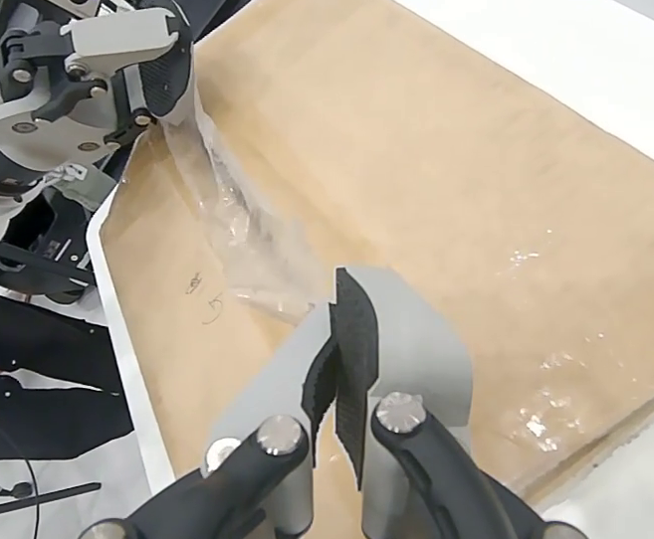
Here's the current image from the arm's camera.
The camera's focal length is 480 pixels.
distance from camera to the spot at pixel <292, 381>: 9.7 centimetres
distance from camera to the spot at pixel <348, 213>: 21.1 centimetres
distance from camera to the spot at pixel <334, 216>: 21.4 centimetres
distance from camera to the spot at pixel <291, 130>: 24.9 centimetres
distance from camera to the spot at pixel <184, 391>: 24.7 centimetres
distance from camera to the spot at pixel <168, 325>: 27.0 centimetres
